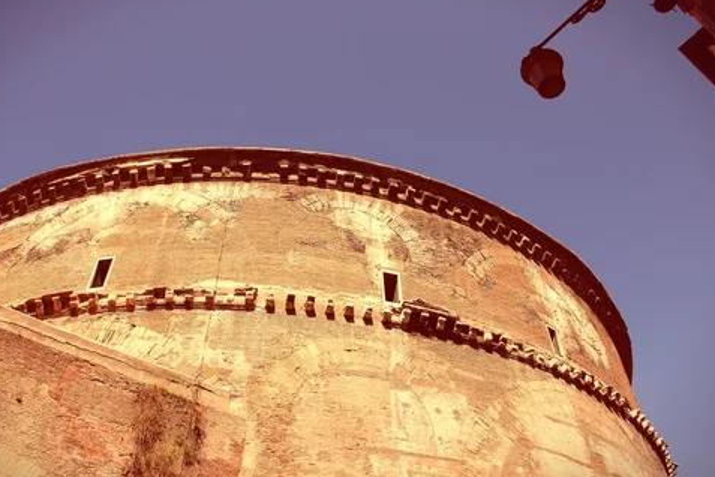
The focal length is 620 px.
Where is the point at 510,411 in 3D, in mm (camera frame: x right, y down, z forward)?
(2050, 2325, 8412)

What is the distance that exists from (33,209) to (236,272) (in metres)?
4.35

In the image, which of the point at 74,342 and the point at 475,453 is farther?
the point at 475,453

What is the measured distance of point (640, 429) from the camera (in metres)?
11.0

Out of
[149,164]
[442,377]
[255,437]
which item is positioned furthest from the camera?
[149,164]

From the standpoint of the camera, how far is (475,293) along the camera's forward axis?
9816 millimetres

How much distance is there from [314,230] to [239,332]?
219cm

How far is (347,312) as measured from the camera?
832 cm

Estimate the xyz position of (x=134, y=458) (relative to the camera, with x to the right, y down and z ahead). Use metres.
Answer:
(-2.07, 2.03, 5.68)

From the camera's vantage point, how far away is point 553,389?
9349 mm

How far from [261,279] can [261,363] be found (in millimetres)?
1377

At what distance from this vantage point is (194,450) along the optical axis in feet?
20.2

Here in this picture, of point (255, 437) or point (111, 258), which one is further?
point (111, 258)

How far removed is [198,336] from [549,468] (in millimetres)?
4828

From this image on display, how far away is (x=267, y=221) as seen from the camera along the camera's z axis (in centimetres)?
929

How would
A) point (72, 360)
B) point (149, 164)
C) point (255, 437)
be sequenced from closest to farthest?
1. point (72, 360)
2. point (255, 437)
3. point (149, 164)

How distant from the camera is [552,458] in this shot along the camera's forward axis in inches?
327

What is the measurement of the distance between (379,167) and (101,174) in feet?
15.1

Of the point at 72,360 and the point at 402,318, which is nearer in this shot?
the point at 72,360

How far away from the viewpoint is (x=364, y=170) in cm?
1025

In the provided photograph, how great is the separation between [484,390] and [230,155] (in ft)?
17.4

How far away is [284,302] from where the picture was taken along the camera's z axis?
822 cm

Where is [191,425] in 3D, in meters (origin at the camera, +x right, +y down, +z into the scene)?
(-1.70, 1.90, 6.27)
